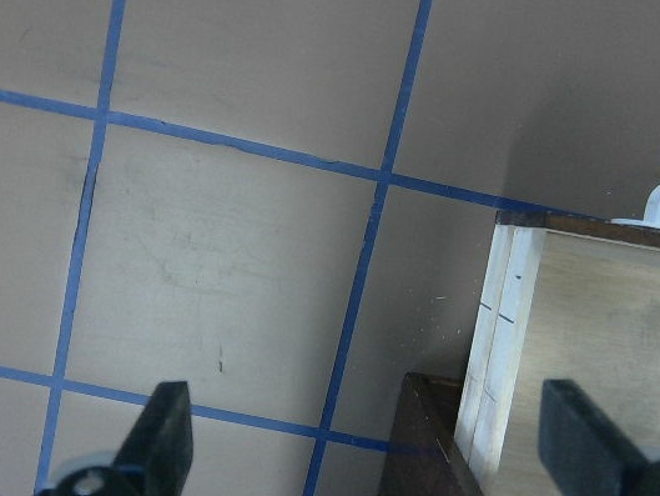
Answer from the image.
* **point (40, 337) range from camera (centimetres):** 49.9
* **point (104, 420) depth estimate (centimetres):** 51.3
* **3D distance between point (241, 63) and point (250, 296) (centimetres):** 19.4
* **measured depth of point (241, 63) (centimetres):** 47.2
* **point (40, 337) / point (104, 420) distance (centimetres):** 9.1
